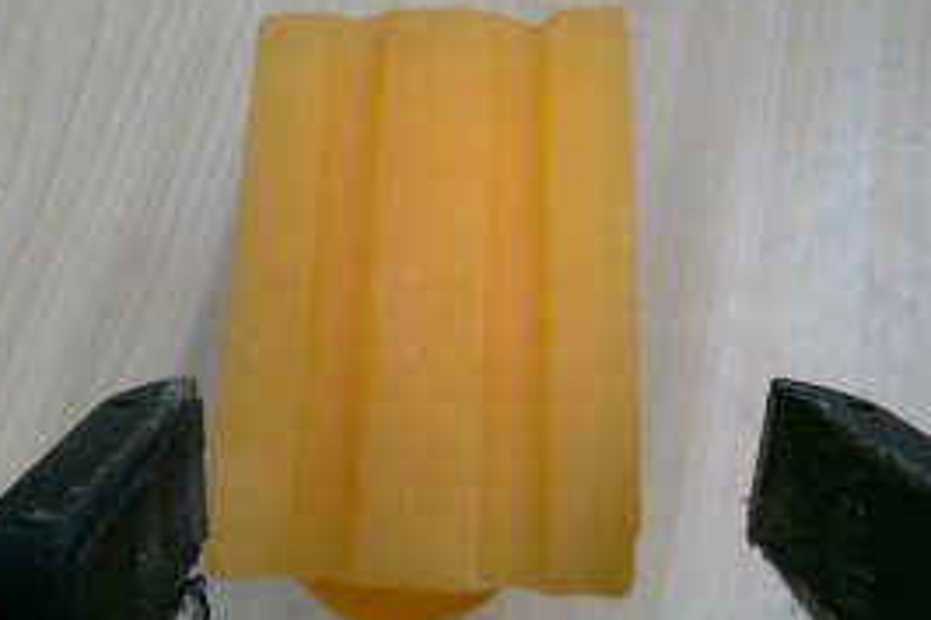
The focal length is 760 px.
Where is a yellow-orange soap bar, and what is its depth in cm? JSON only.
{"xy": [425, 453], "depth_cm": 12.2}
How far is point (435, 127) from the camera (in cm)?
13.6
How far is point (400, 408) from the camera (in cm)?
12.4
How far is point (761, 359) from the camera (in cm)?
20.9
